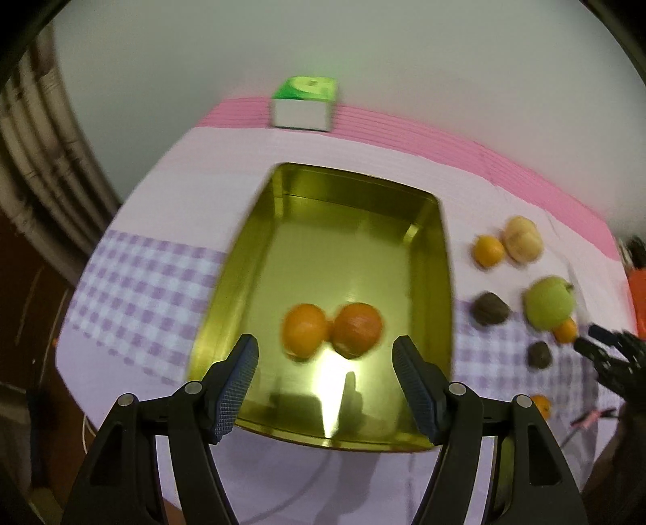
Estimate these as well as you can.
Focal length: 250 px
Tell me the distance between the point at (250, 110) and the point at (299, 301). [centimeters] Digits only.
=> 40.4
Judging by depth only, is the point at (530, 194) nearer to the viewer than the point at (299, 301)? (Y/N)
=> N
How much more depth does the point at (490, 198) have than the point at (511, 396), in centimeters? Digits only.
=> 14.4
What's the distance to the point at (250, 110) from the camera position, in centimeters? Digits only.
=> 39.2
